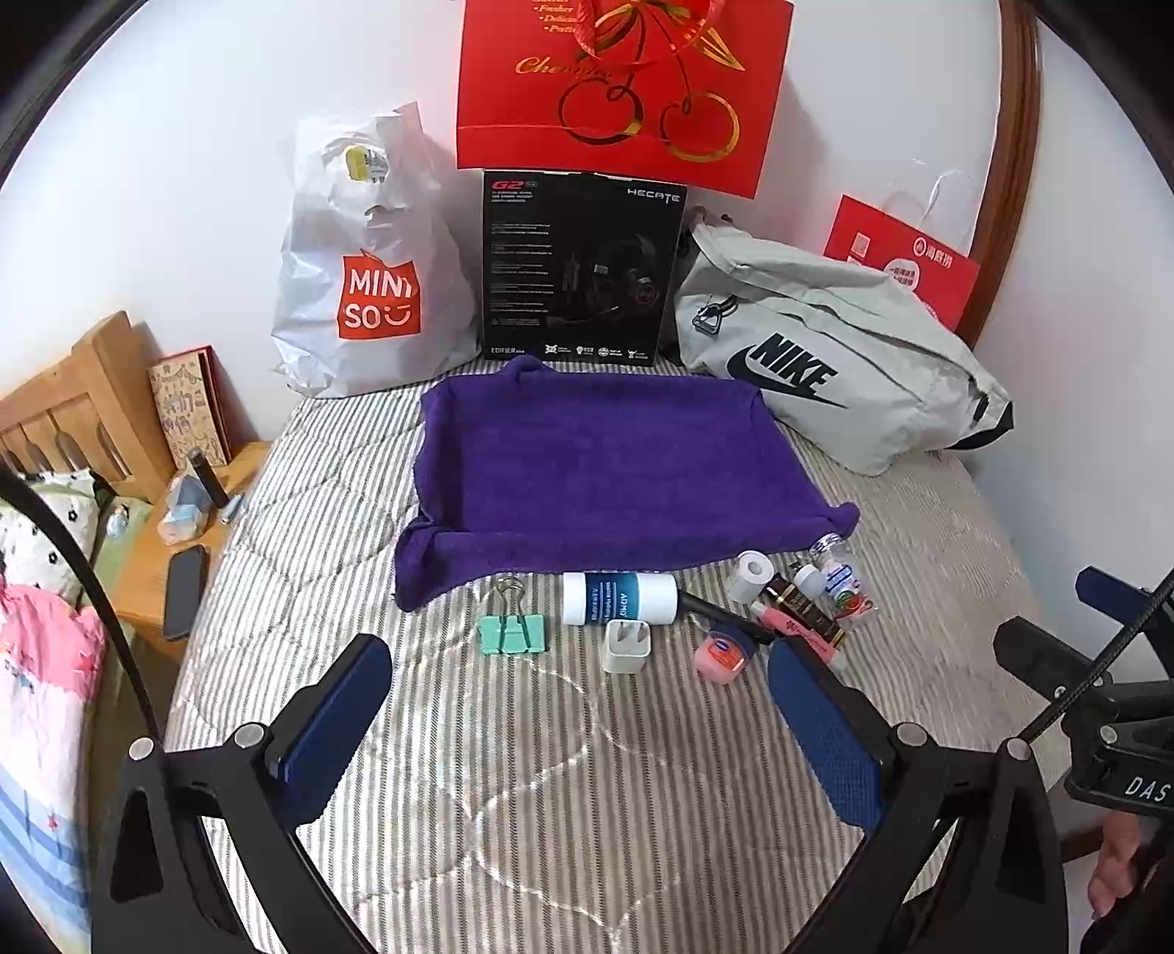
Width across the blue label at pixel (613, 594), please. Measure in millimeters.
approx. 33 mm
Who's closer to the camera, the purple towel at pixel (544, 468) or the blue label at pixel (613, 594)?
the blue label
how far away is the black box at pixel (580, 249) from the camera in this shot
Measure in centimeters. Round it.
approx. 42 cm
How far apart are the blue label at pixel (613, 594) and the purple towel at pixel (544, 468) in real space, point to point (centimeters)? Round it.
approx. 15 cm
